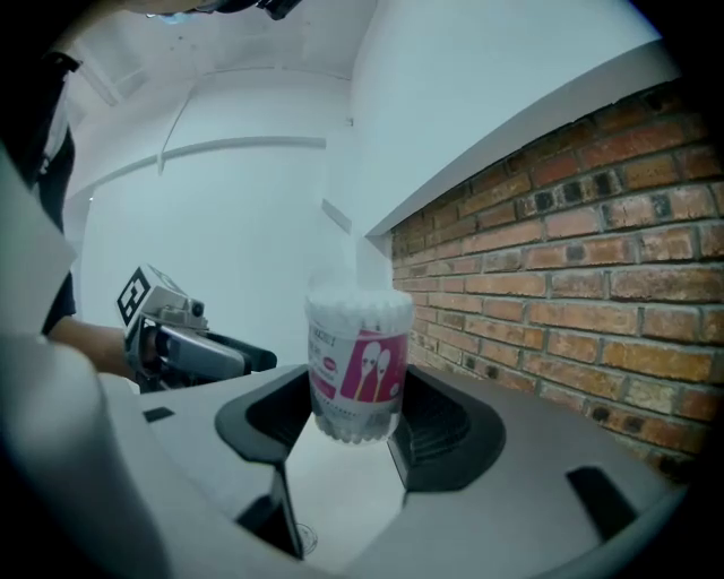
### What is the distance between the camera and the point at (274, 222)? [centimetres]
88.8

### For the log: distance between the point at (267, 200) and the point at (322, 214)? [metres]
0.343

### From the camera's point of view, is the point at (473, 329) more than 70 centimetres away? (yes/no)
no

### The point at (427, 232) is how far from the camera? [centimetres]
63.5

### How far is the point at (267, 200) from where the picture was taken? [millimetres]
875

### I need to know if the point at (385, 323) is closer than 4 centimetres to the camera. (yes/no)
no

